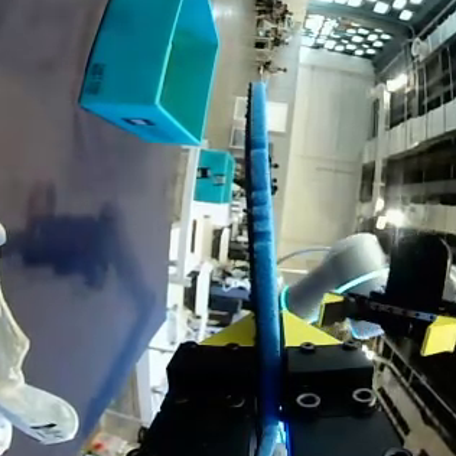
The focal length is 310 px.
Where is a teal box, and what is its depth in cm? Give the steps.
Location: (217, 163)
Edges: (212, 203), (217, 151)
Span in pixels = sqrt((217 - 212)**2 + (203 - 151)**2) = 52 px
True span ~ 28.1 cm
Distance = focal length * true span / span in pixels = 310 * 28.1 / 52 = 167.5 cm
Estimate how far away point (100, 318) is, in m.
0.525
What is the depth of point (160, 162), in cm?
84.8
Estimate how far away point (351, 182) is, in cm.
755.3
